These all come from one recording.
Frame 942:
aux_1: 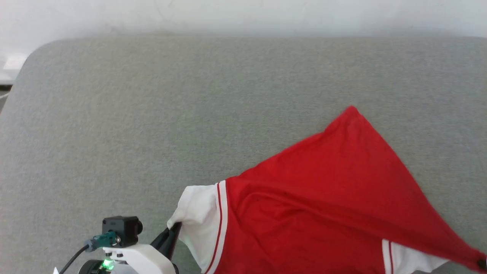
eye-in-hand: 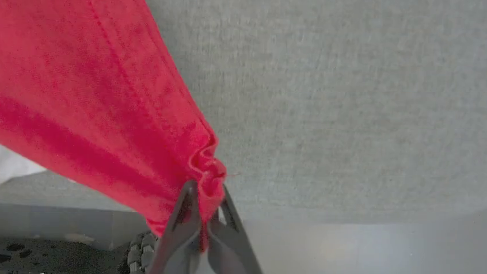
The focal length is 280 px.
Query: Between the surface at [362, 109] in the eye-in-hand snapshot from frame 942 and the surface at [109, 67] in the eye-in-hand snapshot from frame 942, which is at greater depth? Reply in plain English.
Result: The surface at [362, 109] in the eye-in-hand snapshot from frame 942 lies farther out.
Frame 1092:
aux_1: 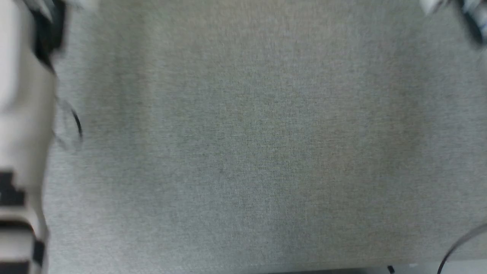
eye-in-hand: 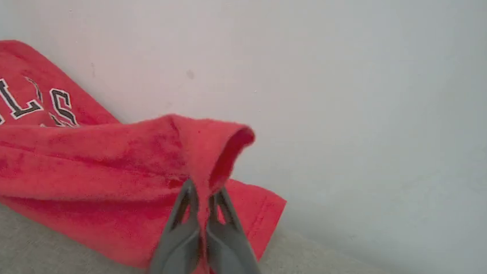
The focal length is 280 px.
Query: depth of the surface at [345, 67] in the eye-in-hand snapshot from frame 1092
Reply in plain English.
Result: It's about 284 mm away.
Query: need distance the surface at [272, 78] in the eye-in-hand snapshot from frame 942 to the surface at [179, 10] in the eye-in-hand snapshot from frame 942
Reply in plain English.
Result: Best guess: 55 mm.
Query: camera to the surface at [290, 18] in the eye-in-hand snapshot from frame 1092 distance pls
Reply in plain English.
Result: The depth is 276 mm.
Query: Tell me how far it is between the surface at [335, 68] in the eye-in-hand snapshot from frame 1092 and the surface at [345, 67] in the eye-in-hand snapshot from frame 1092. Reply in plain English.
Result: Roughly 9 mm in a straight line.
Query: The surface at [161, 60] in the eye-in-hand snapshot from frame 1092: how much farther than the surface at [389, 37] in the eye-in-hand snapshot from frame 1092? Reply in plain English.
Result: 58 mm more distance.
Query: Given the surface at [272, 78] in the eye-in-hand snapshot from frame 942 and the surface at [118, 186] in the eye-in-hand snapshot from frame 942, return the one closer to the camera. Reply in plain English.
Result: The surface at [118, 186] in the eye-in-hand snapshot from frame 942, I think.
